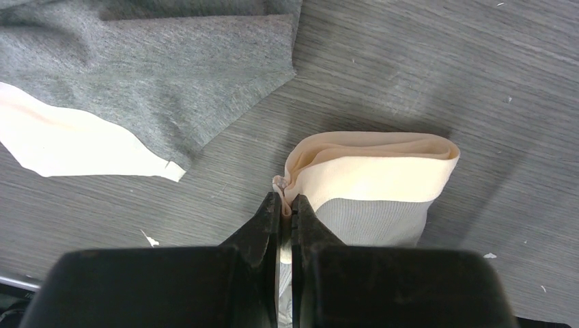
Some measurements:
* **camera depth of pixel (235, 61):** 13.4 centimetres.
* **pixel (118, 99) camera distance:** 18.3 centimetres.
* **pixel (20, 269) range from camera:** 28.8 centimetres.
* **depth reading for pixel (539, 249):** 22.7 centimetres.
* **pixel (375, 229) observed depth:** 21.3 centimetres.
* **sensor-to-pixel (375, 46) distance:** 16.5 centimetres.
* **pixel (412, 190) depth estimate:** 18.8 centimetres.
